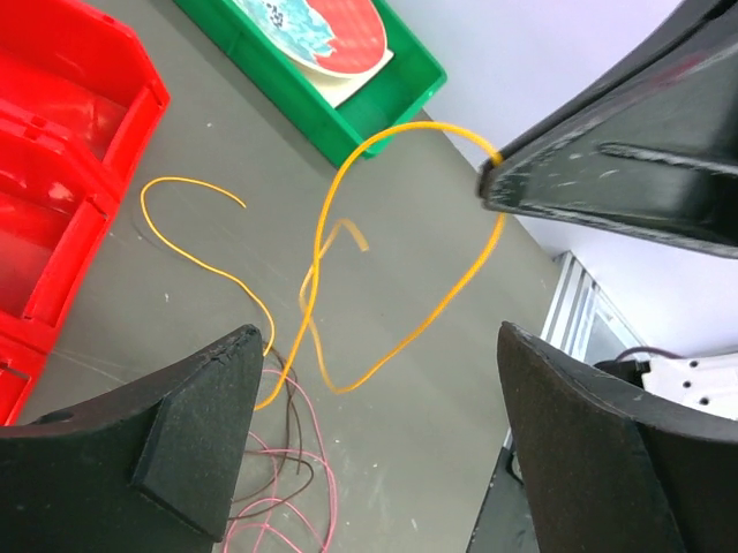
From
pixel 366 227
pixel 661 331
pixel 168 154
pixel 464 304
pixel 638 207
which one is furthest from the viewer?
pixel 661 331

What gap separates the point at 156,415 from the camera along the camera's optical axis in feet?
0.265

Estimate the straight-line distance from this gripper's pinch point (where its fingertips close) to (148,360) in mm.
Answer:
264

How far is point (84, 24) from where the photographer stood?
0.336 metres

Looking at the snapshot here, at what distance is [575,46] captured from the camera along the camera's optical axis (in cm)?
57.8

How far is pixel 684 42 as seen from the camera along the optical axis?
0.127 m

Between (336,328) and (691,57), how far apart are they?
0.370m

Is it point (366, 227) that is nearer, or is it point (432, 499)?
point (432, 499)

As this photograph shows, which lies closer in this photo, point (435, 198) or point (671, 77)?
point (671, 77)

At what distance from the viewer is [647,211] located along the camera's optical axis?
5.52 inches

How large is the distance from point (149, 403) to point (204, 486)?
0.032 meters

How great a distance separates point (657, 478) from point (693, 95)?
109 millimetres

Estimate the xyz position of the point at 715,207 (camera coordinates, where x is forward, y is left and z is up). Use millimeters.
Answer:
(138, -106, 22)

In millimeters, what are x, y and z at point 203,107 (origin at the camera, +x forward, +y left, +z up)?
(451, 173, 171)

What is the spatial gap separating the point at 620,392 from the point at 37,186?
371 mm

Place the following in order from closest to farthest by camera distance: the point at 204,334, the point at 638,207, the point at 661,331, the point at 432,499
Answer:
the point at 638,207 → the point at 204,334 → the point at 432,499 → the point at 661,331

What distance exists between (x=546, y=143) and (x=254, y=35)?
1.345ft

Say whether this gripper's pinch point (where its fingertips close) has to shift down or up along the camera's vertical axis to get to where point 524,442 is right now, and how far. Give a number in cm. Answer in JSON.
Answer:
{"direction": "down", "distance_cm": 2.6}

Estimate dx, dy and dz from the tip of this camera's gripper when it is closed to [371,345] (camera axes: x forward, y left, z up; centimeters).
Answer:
(31.9, 0.4, -5.1)

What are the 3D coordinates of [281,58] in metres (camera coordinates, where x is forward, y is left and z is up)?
(0.454, 0.094, 0.222)

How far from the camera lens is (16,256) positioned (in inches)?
12.35

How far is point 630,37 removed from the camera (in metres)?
0.546

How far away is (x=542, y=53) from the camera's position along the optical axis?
0.600 metres

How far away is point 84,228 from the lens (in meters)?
0.311

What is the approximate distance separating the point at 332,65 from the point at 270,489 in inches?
17.73

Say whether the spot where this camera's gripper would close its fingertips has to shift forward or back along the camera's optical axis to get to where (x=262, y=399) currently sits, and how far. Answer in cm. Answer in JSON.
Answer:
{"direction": "forward", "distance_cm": 23.3}

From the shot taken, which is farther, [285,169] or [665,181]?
[285,169]
